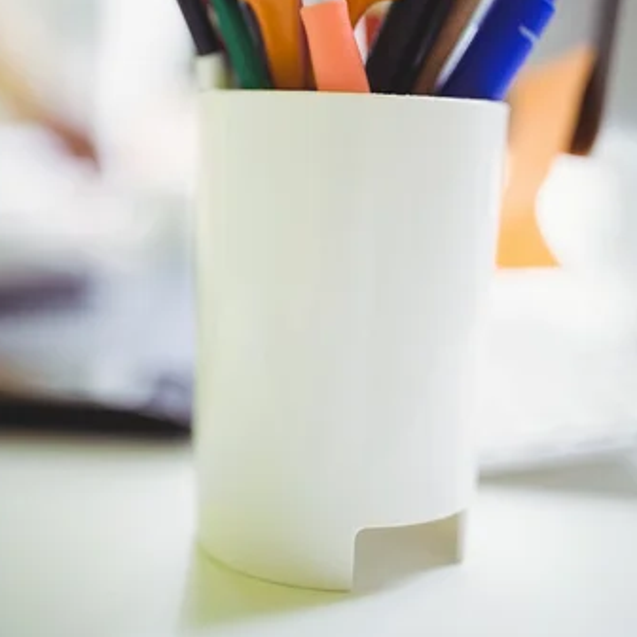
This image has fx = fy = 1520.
The object referred to as the desk organizer is roughly 11.7 centimeters long.
Along the camera's viewing axis, the desk organizer is 36.2 centimeters out.
Measured across, the desk organizer comes to 6.6 centimeters.
